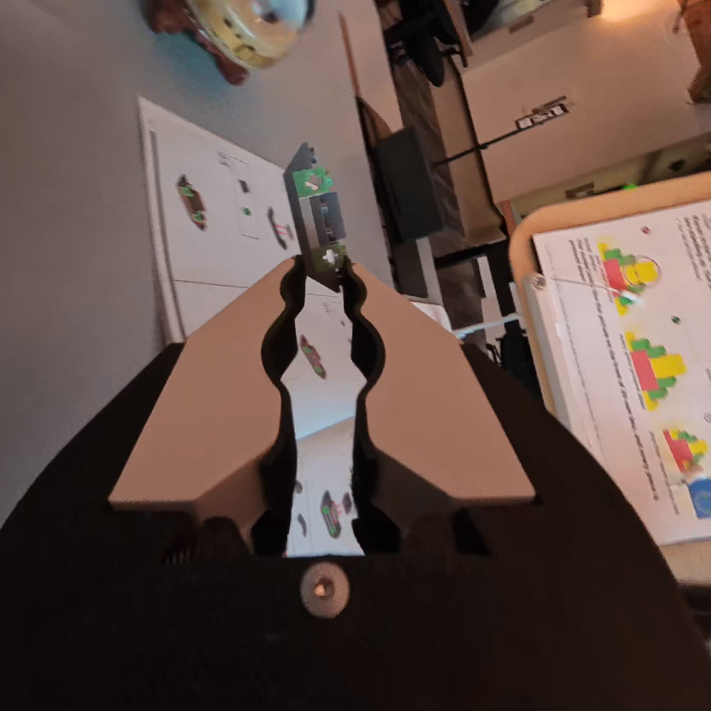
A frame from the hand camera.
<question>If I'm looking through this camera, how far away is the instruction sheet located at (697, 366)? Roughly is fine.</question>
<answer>0.39 m.</answer>
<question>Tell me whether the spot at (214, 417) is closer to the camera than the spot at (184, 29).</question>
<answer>yes</answer>
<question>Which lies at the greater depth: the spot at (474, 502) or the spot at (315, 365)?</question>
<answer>The spot at (315, 365) is further.</answer>
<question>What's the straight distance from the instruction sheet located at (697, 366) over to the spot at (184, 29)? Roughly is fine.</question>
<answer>roughly 0.48 m</answer>
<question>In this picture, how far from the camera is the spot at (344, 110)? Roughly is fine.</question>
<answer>Looks like 0.43 m.</answer>
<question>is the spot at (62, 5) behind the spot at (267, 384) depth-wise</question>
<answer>yes</answer>
